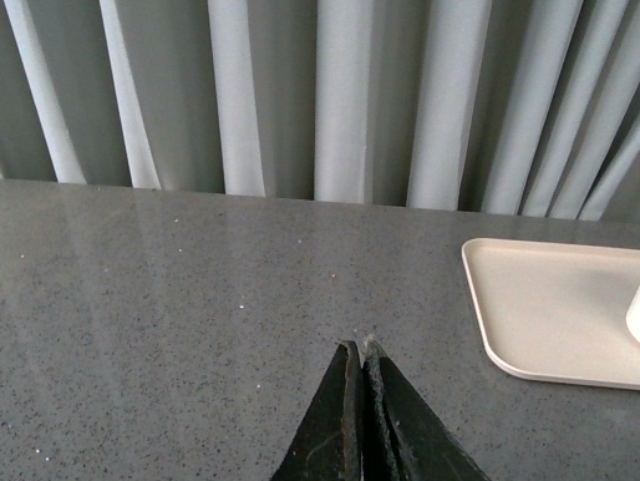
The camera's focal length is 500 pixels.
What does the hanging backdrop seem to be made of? Fabric
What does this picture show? A speckled grey surface with a shallow pale tray on the right, a pale curtain behind it, and dark gripper fingers at the bottom.
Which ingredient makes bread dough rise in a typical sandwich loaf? Yeast
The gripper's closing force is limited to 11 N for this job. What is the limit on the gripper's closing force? The closing force is limited to 11 N.
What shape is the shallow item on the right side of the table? Rectangular with rounded corners
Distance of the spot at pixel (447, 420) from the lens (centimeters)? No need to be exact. About 38 centimetres.
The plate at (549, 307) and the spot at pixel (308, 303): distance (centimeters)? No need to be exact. About 25 centimetres.
